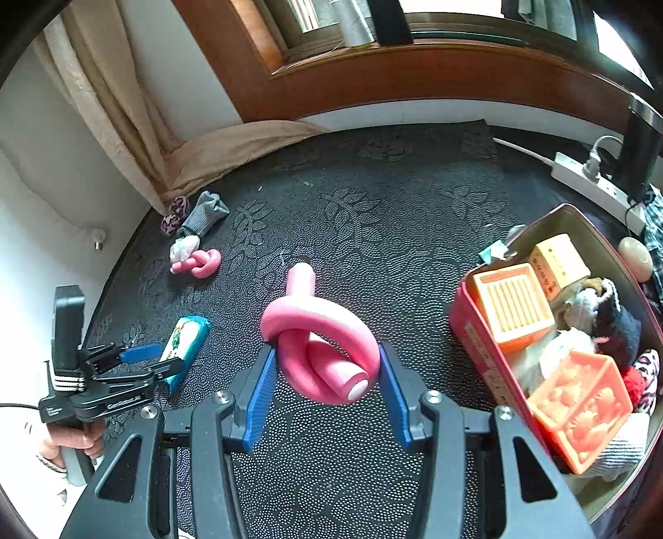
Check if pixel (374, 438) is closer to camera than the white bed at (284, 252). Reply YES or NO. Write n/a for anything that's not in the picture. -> n/a
Give the pixel coordinates of a knotted pink foam tube. Write n/a for anything that's not in the picture. -> (321, 353)
